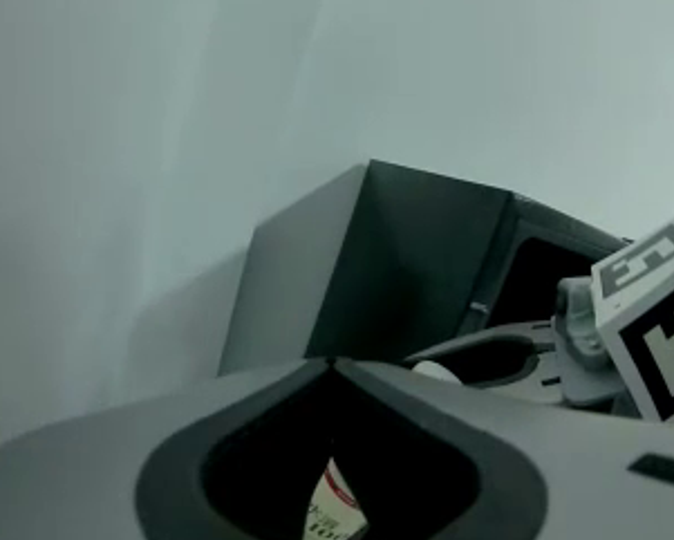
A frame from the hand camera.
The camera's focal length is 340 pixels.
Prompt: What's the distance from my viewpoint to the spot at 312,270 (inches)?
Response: 26.0 in

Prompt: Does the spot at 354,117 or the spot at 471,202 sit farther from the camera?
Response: the spot at 354,117

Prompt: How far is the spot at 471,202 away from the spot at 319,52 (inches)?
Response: 14.9 in

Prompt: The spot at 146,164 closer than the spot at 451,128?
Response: yep

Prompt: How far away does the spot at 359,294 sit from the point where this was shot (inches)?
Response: 21.0 in

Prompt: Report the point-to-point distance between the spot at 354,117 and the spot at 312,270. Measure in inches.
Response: 11.8 in

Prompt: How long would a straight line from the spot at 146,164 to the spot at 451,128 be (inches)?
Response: 21.8 in

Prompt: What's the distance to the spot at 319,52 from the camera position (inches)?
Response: 19.3 in

